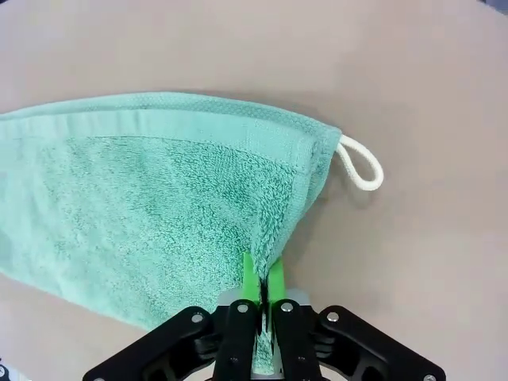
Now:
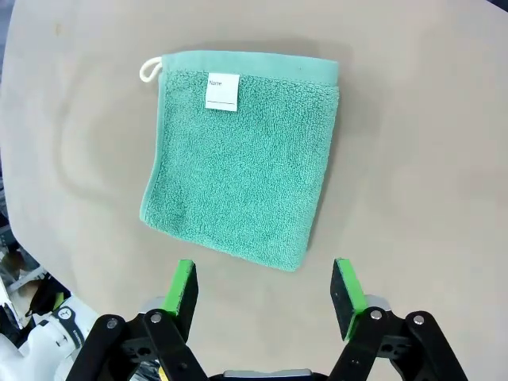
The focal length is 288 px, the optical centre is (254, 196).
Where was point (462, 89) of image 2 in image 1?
[208, 74]
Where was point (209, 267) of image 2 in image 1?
[53, 318]
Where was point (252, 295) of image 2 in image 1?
[92, 343]
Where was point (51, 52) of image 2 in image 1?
out of view
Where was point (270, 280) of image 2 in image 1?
[96, 328]
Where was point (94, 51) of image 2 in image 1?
out of view
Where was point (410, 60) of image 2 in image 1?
[139, 65]
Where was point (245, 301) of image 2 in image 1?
[90, 349]
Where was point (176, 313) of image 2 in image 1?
on the gripper
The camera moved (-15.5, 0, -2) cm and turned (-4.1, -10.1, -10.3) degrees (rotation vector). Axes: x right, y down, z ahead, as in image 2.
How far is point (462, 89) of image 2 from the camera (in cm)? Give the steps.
Match in image 1: (208, 74)
Lens distortion: too large to triangulate
Depth ≈ 18.0 cm
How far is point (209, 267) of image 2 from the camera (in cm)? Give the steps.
Match in image 1: (53, 318)
Lens distortion: too large to triangulate
Depth ≈ 32.4 cm
